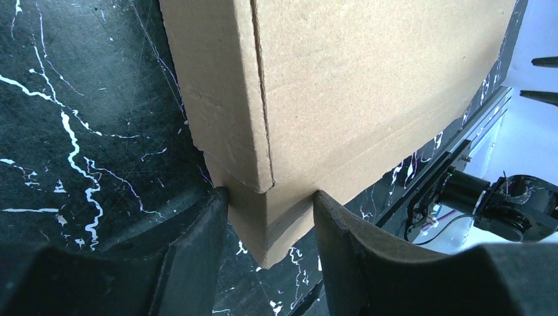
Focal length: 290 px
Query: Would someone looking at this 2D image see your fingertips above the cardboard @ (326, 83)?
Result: No.
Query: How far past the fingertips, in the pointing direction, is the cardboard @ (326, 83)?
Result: 12 mm.
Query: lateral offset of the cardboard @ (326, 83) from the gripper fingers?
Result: 23 mm right.
